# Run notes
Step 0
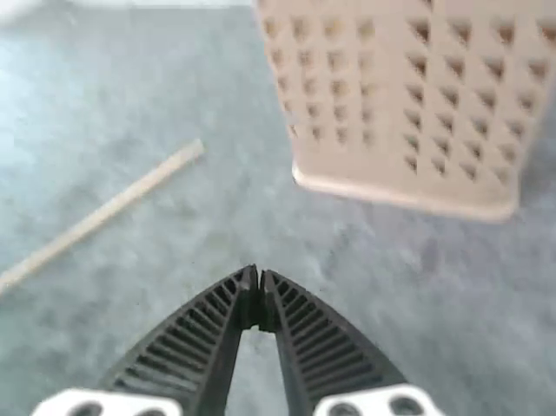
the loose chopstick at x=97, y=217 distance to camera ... 31 cm
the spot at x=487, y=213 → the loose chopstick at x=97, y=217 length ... 27 cm
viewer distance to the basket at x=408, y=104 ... 19 cm
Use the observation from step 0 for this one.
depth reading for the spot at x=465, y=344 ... 19 cm
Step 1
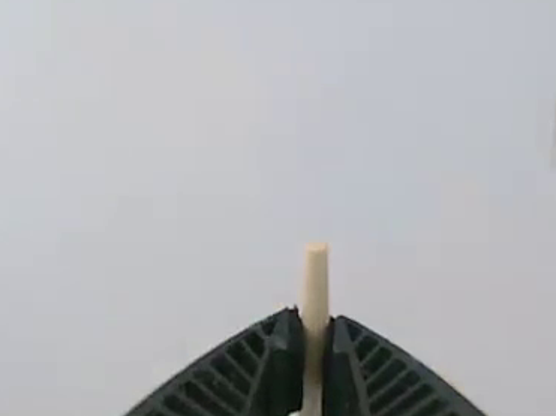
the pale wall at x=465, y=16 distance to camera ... 41 cm
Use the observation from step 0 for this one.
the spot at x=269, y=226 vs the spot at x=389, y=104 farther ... The spot at x=269, y=226
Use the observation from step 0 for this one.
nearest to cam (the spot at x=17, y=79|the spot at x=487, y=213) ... The spot at x=487, y=213
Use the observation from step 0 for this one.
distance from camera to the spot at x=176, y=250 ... 27 cm
